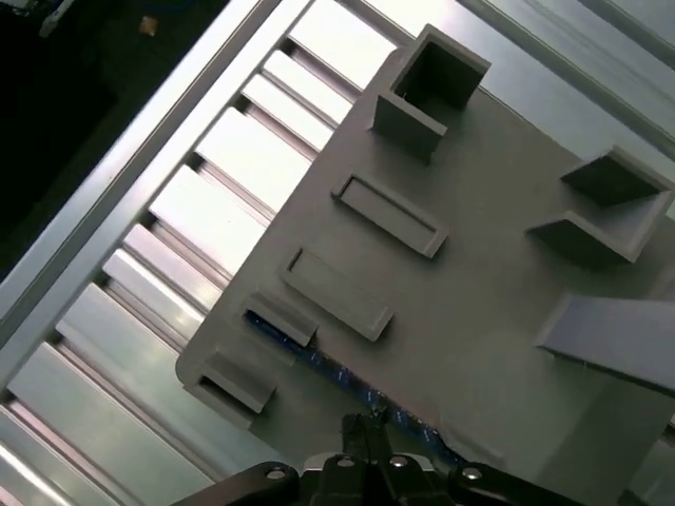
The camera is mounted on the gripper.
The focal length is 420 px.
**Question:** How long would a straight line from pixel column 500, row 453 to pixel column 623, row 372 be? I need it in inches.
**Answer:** It's about 3.3 in.

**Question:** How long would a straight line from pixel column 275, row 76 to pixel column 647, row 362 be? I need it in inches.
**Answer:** It's about 8.1 in.

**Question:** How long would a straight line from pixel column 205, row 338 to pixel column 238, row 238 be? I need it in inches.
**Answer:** It's about 2.1 in.

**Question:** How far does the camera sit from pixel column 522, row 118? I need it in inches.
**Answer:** That's 8.5 in.

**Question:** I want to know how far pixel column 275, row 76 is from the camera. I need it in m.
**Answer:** That's 0.221 m.

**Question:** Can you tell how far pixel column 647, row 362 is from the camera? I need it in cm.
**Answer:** 13.5 cm, roughly.

